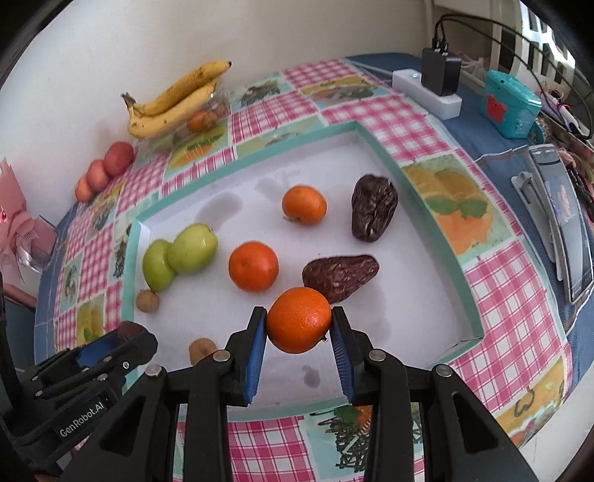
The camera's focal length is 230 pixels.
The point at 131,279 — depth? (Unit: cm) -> Around 20.7cm.
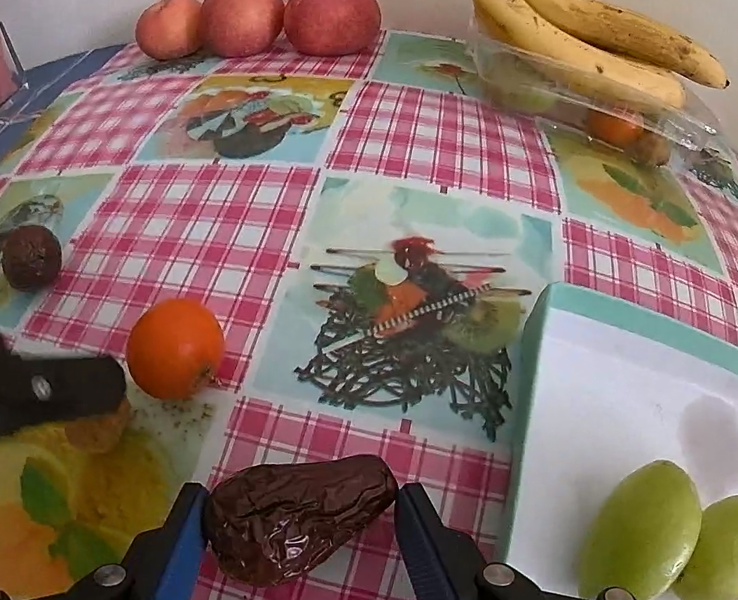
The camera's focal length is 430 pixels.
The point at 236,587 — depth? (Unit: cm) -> Around 10.9cm.
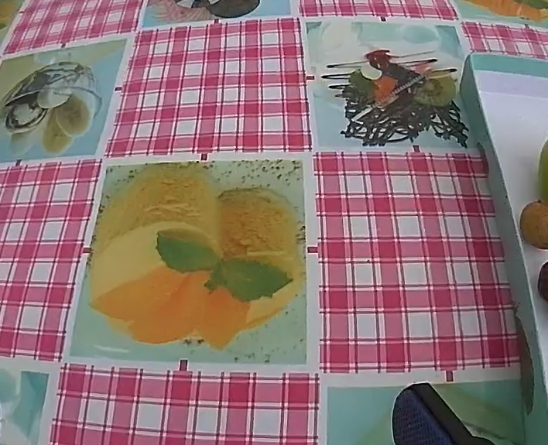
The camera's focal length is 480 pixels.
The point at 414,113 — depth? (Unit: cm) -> Around 28.2cm.
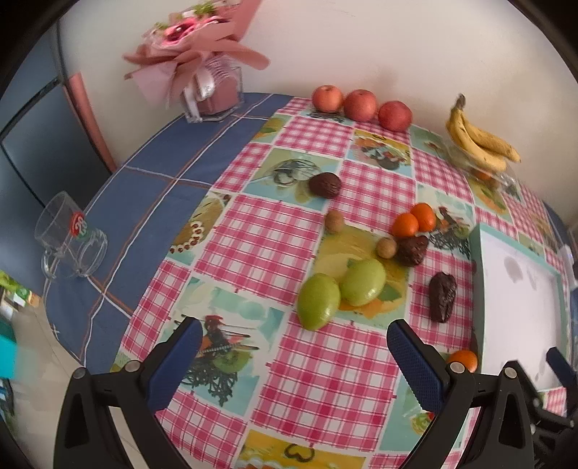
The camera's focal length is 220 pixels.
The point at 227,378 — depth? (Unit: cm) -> Around 18.0cm.
